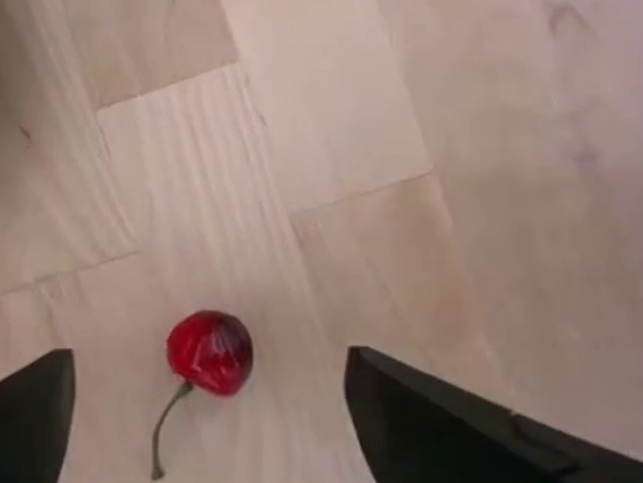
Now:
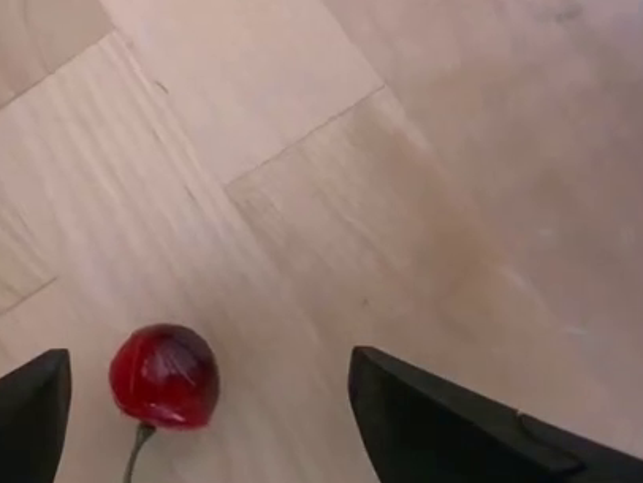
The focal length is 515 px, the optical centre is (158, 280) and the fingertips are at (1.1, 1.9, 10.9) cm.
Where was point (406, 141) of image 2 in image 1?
[435, 219]
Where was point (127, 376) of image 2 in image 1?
[182, 345]
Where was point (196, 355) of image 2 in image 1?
[241, 342]
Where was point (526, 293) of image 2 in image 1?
[490, 358]
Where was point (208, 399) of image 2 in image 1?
[240, 376]
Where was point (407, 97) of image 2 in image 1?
[447, 185]
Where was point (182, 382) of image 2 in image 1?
[226, 359]
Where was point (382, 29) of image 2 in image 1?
[446, 127]
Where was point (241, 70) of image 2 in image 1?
[328, 125]
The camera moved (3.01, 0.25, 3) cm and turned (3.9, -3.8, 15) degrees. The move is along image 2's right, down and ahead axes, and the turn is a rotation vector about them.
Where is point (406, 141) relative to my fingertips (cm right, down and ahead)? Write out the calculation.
In image 1: (435, 219)
Lens distortion: small
Without the rotation = (435, 219) rotated by (-3.9, 3.8, -15) degrees = (455, 176)
Parallax in x = 455 − 406 = 49 px
Pixels from centre = 455 − 158 = 297 px
Depth = (focal length × move right − pixels from centre × move ahead) ÷ parallax = (515 × 3.01 − 297 × 3) ÷ 49 = (1550.15 − 891) ÷ 49 = 659.15 ÷ 49 = 13.5 cm
Right of the camera = (x − centre x) × depth ÷ focal length = (406 − 158) × 13.5 ÷ 515 = 6.5 cm
Down from the camera = (y − centre y) × depth ÷ focal length = (141 − 280) × 13.5 ÷ 515 = -3.6 cm
Offset = (right, down, depth) − fingertips = (6.5, -3.6, 13.5) − (1.1, 1.9, 10.9) = (5.4, -5.5, 2.6) cm
Is that point where the fingertips would close? no
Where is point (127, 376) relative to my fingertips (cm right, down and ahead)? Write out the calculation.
In image 1: (182, 345)
Lens distortion: small
Without the rotation = (182, 345) rotated by (-3.9, 3.8, -15) degrees = (237, 368)
Parallax in x = 237 − 127 = 110 px
Pixels from centre = 237 − 158 = 79 px
Depth = (focal length × move right − pixels from centre × move ahead) ÷ parallax = (515 × 3.01 − 79 × 3) ÷ 110 = (1550.15 − 237) ÷ 110 = 1313.15 ÷ 110 = 11.9 cm
Right of the camera = (x − centre x) × depth ÷ focal length = (127 − 158) × 11.9 ÷ 515 = -0.7 cm
Down from the camera = (y − centre y) × depth ÷ focal length = (376 − 280) × 11.9 ÷ 515 = 2.2 cm
Offset = (right, down, depth) − fingertips = (-0.7, 2.2, 11.9) − (1.1, 1.9, 10.9) = (-1.8, 0.3, 1.0) cm
Is that point where the fingertips would close? maybe
